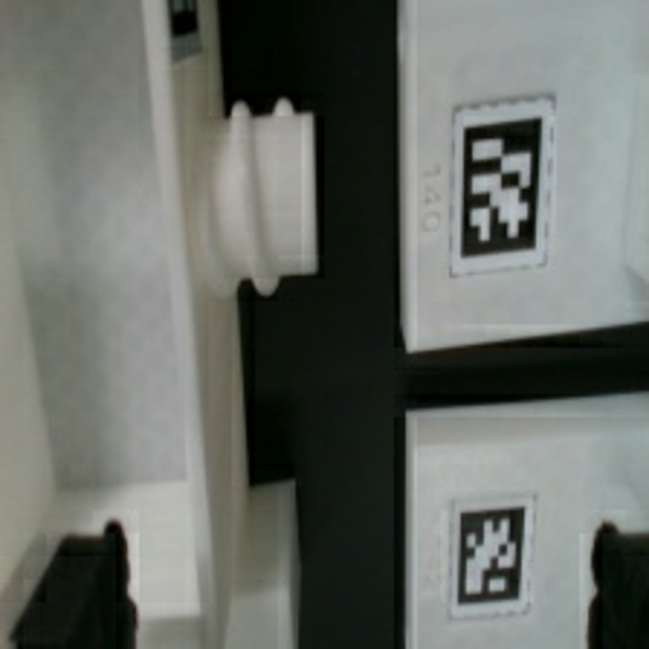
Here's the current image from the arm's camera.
Hey, which is nearer the camera, the cabinet at pixel (580, 291) or the round white knob at pixel (262, 198)?
The round white knob.

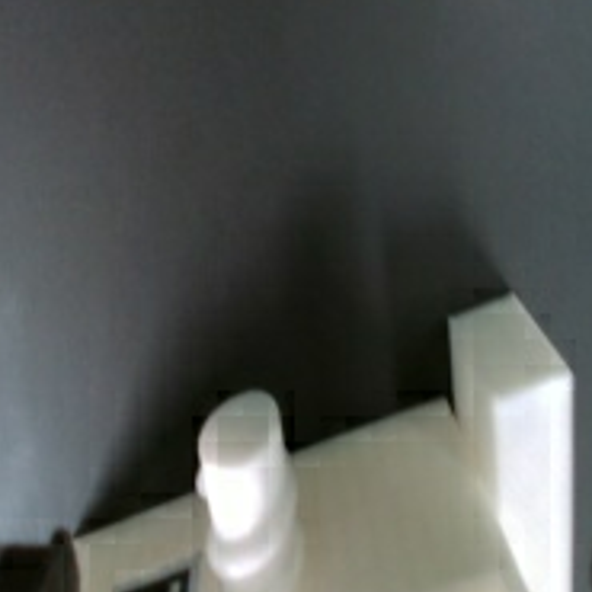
Hey, which is nearer the camera, the cabinet at pixel (417, 516) or pixel (584, 388)?
The cabinet at pixel (417, 516).

